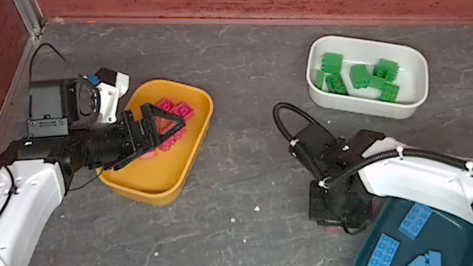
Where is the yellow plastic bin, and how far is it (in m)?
(171, 170), 1.002 m
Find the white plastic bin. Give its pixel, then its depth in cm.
(413, 80), 113.2 cm
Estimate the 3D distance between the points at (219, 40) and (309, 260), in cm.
55.3
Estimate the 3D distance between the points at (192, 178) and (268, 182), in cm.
14.4
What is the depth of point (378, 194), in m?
0.662
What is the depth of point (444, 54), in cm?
119.5
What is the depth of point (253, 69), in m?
1.164
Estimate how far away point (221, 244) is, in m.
0.895
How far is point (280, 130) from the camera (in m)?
0.788
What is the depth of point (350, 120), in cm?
107.0
